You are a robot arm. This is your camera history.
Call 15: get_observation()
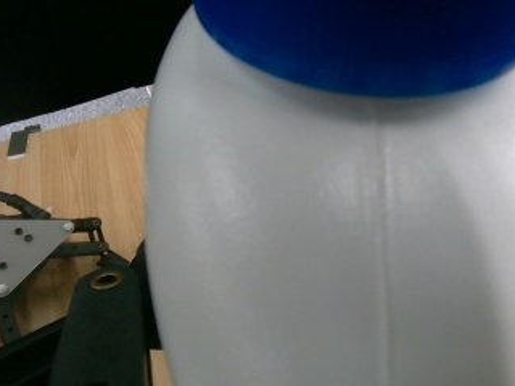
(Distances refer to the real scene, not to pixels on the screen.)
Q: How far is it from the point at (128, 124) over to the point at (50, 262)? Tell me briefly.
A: My estimate is 21.1 centimetres.
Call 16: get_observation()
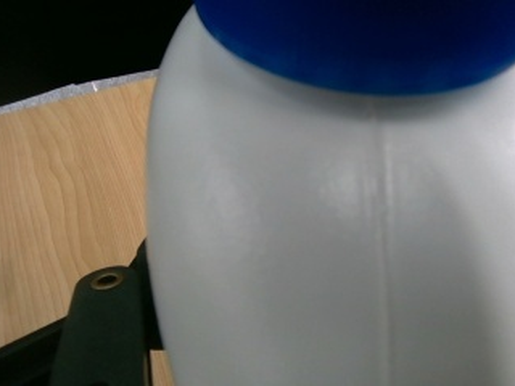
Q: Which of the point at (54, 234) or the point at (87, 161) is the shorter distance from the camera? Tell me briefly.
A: The point at (54, 234) is closer.
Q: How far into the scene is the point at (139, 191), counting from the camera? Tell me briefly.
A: Roughly 38.9 centimetres from the viewpoint.
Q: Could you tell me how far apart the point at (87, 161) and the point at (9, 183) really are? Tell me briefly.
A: It comes to 8.3 centimetres.
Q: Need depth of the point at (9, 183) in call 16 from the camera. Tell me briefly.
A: I'd say 39.3 centimetres.
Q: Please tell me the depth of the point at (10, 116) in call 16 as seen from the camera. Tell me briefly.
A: Around 46.2 centimetres.
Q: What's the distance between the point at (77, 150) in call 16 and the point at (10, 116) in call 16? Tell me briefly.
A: Somewhere around 12.1 centimetres.
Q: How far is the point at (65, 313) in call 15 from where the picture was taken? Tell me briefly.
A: That's 32.3 centimetres.
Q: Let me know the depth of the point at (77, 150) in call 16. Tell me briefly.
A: Close to 42.6 centimetres.
